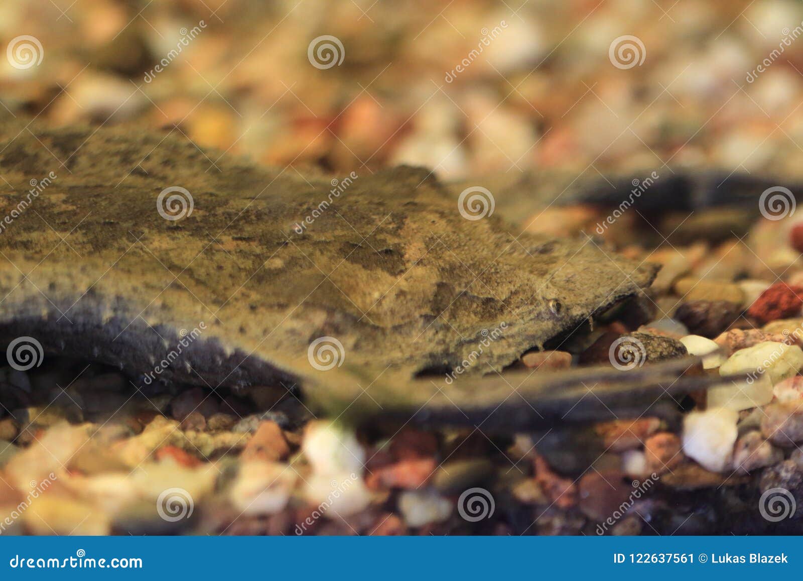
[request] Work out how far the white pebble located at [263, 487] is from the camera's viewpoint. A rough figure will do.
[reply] It's 12 cm away.
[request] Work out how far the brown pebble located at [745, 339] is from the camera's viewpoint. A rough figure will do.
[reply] It's 14 cm away.
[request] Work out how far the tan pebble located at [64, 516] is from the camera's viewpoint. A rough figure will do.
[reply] It's 12 cm away.
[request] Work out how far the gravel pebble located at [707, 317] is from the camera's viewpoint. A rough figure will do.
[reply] It's 15 cm away.
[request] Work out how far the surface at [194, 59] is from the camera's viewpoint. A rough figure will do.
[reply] It's 20 cm away.
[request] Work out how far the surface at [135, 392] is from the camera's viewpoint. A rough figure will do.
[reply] It's 14 cm away.
